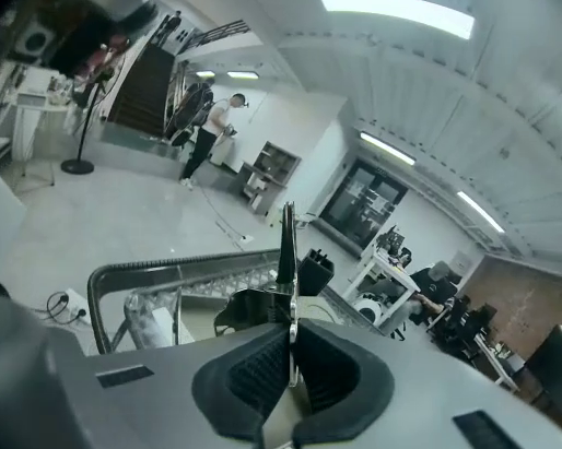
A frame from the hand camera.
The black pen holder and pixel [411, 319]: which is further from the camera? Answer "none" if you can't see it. pixel [411, 319]
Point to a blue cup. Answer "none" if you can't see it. none
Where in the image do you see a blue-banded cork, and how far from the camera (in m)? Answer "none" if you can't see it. none
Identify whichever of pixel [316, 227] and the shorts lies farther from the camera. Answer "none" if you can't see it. none
